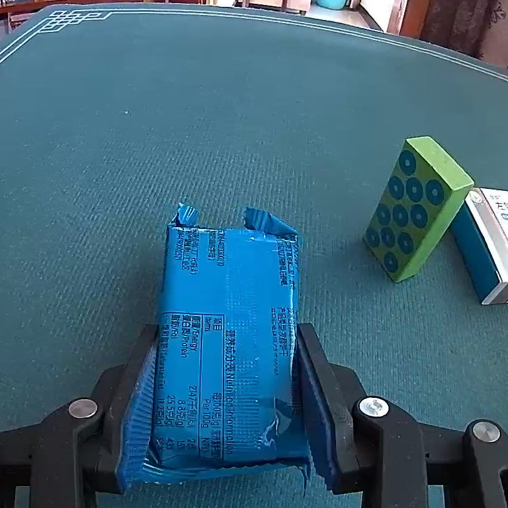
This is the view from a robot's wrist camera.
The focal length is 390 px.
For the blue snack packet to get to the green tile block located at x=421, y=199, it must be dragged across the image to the right.
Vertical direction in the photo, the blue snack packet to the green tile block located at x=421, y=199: up.
